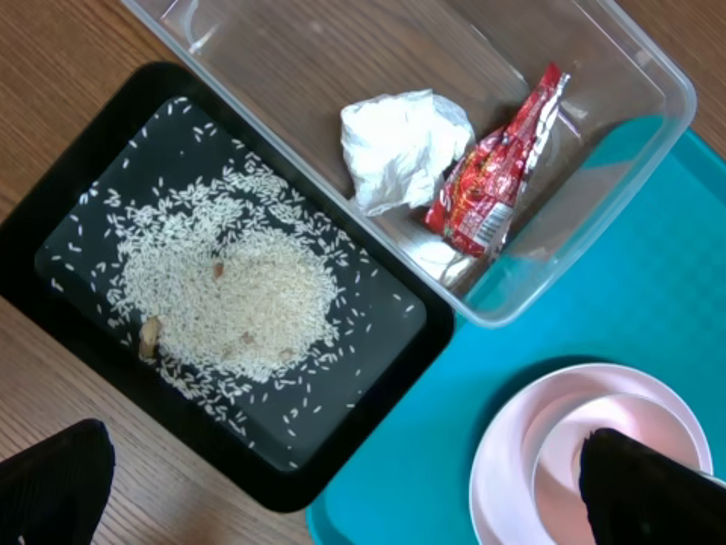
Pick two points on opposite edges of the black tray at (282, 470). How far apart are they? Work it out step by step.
Real size ≈ 27.7 cm
Edge pixels: (62, 155), (374, 425)
Apparent size = √((374 - 62)² + (425 - 155)²) = 413 px
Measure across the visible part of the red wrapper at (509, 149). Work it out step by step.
Real size ≈ 13.3 cm
Edge pixels: (454, 246), (557, 68)
Apparent size = √((557 - 454)² + (246 - 68)²) = 206 px
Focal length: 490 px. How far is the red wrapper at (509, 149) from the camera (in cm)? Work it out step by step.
Depth = focal length × real size / apparent size = 490 × 13.3 / 206 = 31.6 cm
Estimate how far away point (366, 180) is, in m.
0.32
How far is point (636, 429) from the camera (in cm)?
36.9
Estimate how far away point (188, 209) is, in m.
0.35
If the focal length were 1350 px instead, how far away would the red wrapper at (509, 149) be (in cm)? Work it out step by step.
Depth = focal length × real size / apparent size = 1350 × 13.3 / 206 = 87.2 cm
